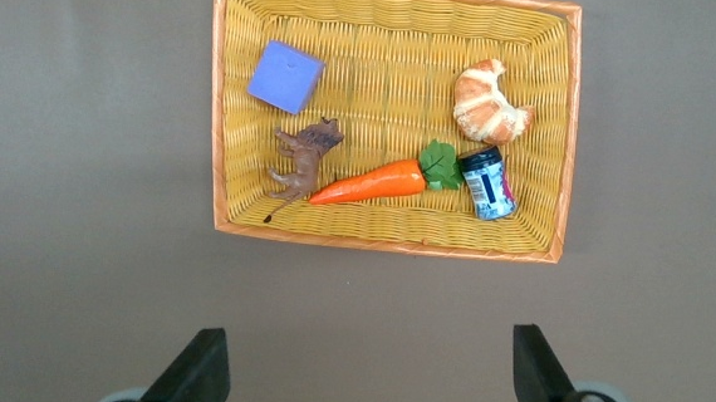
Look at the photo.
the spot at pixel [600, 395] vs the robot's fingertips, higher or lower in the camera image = lower
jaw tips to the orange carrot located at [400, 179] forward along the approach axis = 40 centimetres
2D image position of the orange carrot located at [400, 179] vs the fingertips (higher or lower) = higher
